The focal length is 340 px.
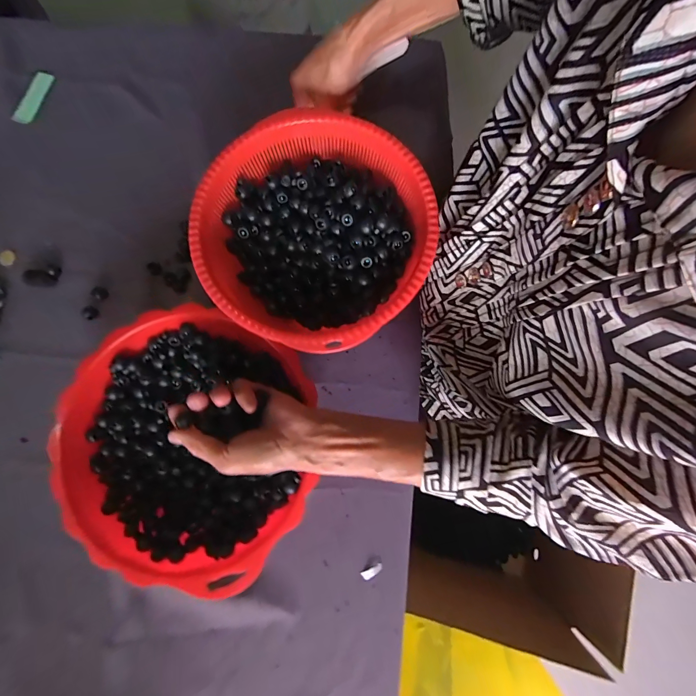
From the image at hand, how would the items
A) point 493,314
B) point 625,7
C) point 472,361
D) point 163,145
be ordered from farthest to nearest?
point 163,145 > point 472,361 > point 493,314 > point 625,7

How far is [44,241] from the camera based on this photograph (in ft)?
1.429

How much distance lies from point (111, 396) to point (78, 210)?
27.1 centimetres

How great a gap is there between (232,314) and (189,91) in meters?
0.355

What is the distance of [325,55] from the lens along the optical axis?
1.160ft

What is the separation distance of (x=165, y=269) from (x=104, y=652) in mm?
408

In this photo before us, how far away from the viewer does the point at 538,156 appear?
0.234 meters

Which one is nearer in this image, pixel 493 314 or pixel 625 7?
pixel 625 7

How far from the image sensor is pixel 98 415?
13.58 inches

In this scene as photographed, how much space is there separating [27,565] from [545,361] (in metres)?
0.550

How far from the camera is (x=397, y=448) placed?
0.916 ft

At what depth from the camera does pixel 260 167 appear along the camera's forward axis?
0.374 metres

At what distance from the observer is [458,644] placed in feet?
2.218

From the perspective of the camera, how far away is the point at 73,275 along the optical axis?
418 mm

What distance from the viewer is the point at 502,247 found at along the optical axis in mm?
286

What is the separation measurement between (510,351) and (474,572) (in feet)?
2.213

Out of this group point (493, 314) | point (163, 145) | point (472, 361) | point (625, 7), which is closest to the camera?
point (625, 7)

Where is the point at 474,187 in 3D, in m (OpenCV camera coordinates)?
(0.117, -0.150, 0.318)

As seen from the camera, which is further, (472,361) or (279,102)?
(279,102)

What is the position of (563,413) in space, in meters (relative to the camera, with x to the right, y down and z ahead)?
(0.146, 0.045, 0.232)

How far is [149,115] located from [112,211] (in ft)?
0.462

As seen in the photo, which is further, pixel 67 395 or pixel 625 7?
pixel 67 395

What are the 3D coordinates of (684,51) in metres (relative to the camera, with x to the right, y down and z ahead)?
(0.122, -0.107, 0.124)
